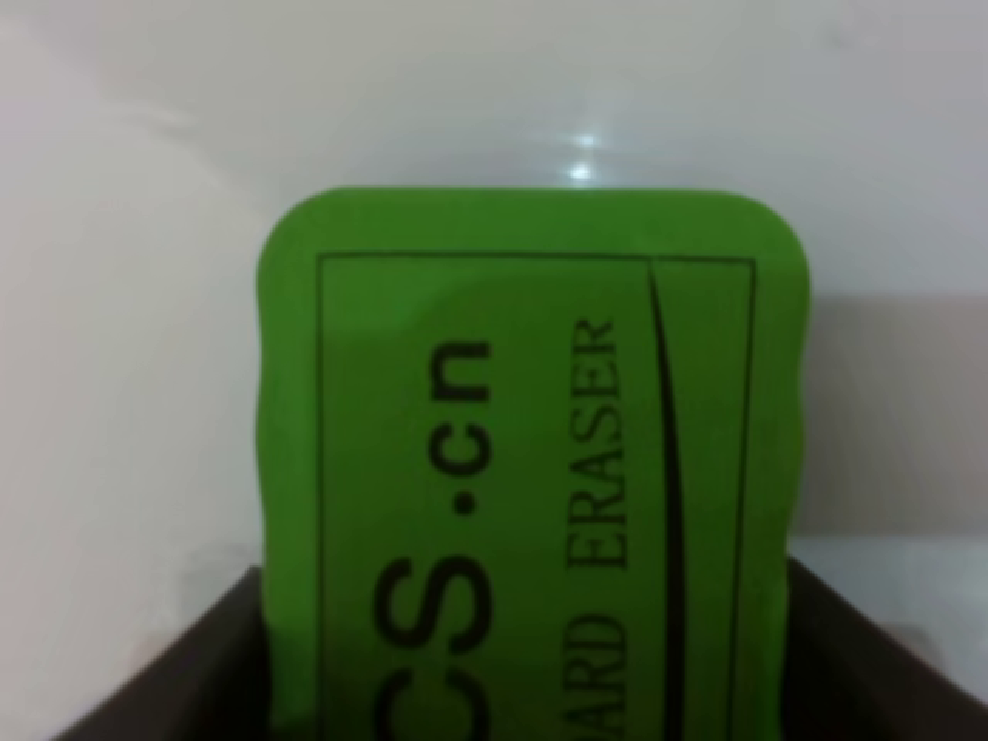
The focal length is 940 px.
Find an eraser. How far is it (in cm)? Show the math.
Location: (533, 465)
Endpoints: (258, 464), (800, 464)
Apparent size = 800 - 258 = 542 px
True size: about 5.1 cm
Distance from the camera = focal length * true size / apparent size = 940 * 5.1 / 542 = 8.8 cm
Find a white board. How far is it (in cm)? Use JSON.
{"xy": [463, 94], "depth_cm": 11.7}
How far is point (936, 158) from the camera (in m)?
0.11
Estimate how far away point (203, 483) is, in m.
0.13
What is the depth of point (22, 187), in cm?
12.2
